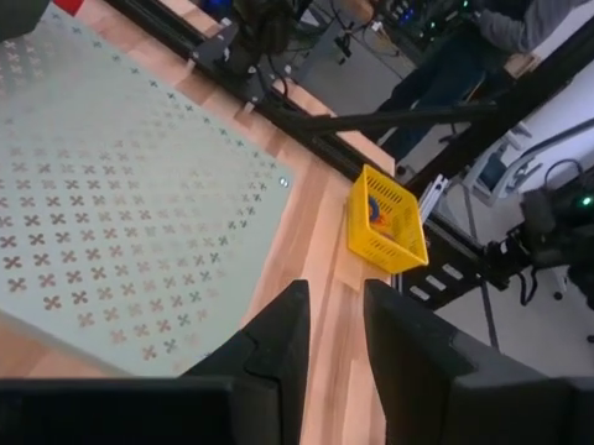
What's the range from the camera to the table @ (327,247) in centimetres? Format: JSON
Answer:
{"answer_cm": 54.9}
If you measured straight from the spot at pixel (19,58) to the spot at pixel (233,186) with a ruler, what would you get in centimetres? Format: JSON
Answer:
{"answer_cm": 15.5}
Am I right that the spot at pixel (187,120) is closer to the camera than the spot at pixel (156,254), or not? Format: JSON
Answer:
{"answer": false}
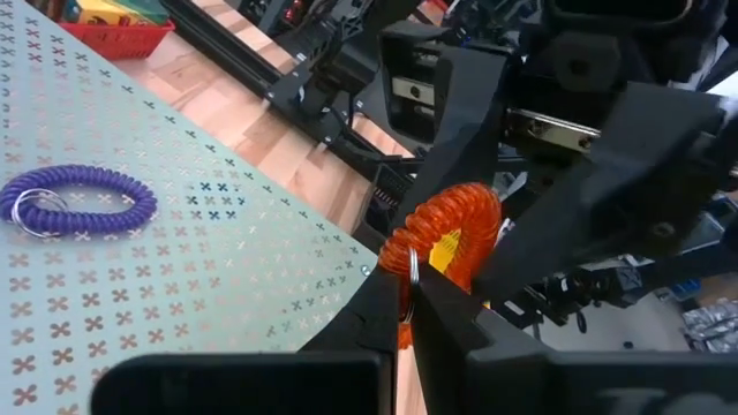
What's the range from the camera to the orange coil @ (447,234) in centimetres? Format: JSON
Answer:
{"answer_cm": 11.1}
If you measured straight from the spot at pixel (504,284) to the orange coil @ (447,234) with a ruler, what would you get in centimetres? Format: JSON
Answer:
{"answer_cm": 2.1}
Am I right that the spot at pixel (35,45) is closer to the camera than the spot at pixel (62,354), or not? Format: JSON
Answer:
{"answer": false}
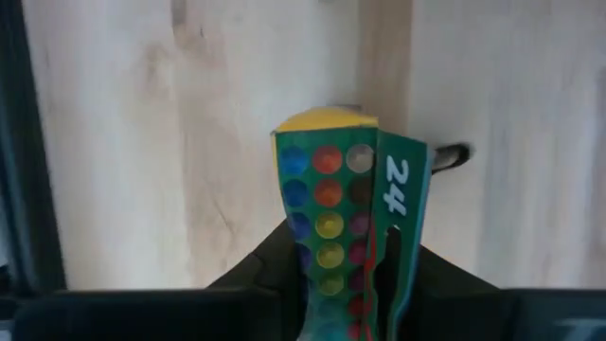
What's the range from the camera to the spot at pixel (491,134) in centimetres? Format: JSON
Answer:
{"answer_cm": 16.3}
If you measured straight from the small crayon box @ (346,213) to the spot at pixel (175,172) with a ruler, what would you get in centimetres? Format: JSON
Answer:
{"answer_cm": 14.5}
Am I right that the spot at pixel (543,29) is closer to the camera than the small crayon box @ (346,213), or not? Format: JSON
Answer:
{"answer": false}
